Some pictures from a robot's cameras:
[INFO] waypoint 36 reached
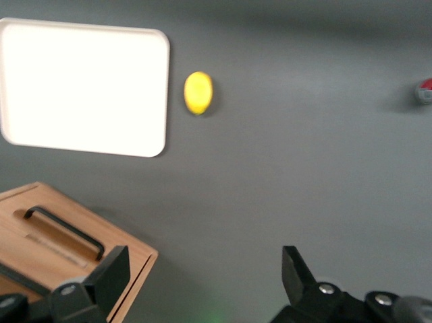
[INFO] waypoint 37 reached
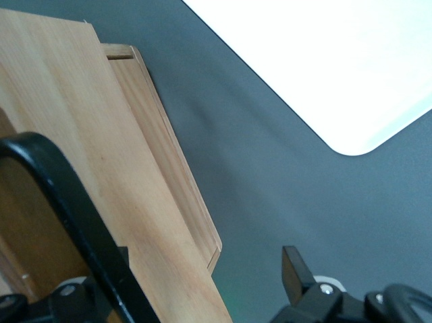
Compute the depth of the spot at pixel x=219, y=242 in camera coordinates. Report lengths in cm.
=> I'd estimate 43.5 cm.
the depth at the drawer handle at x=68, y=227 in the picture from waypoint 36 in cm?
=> About 49.7 cm.
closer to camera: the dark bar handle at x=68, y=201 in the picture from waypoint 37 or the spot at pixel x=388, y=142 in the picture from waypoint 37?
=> The dark bar handle at x=68, y=201 in the picture from waypoint 37, it seems.
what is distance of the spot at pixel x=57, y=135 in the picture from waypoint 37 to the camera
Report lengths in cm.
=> Approximately 14.5 cm.
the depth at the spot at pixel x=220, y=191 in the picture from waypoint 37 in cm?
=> About 40.1 cm.
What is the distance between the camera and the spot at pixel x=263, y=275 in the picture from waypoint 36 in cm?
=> Close to 64.7 cm.
